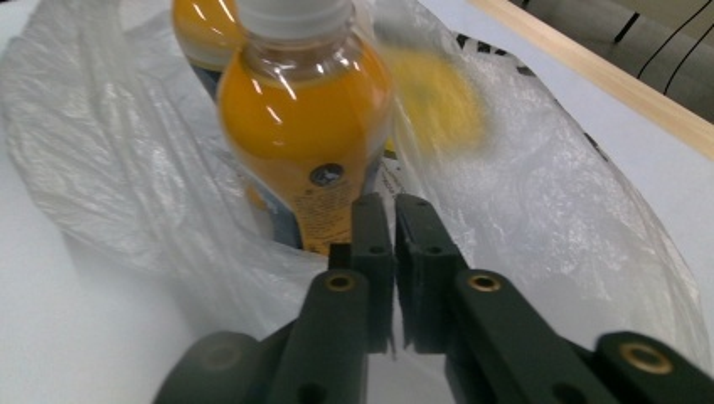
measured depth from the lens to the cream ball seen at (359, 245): Can't see any cream ball
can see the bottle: Yes
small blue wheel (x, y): Small blue wheel not visible
